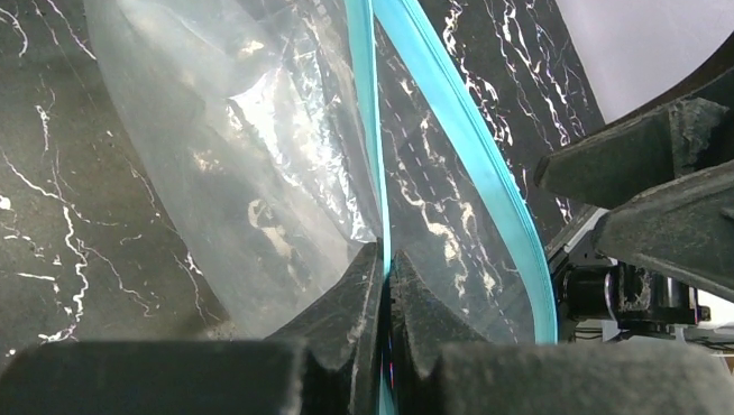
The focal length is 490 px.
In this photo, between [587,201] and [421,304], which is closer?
[421,304]

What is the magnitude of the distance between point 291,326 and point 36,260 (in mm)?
262

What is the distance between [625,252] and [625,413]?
0.399 feet

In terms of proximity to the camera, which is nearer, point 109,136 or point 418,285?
point 418,285

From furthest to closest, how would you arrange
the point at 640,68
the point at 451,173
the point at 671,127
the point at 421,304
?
the point at 640,68 > the point at 451,173 > the point at 671,127 > the point at 421,304

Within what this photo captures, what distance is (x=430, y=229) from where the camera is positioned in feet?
1.513

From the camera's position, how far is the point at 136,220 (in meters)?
0.317

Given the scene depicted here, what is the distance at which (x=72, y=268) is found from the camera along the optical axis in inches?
11.56

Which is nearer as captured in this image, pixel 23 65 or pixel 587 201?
pixel 587 201

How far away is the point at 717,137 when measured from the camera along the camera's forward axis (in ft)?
0.600

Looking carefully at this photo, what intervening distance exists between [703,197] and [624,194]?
0.213 feet

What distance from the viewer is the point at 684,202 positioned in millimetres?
129

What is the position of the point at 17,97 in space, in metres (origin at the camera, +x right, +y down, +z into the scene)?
(-0.203, -0.065, 0.289)

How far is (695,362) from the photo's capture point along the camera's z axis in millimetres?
32

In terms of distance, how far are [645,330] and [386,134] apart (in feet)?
1.070

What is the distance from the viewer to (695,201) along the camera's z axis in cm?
12.9

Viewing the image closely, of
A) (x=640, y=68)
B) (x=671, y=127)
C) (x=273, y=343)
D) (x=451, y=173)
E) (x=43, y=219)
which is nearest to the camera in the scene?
(x=273, y=343)

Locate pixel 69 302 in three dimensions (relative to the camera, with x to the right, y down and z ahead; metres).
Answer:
(-0.173, 0.055, 0.291)

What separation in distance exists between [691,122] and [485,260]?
1.089ft

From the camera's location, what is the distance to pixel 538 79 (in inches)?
23.60

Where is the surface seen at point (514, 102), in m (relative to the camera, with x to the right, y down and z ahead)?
(0.176, -0.125, 0.565)

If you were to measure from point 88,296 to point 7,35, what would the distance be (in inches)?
6.32

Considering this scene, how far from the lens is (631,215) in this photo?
13.3cm
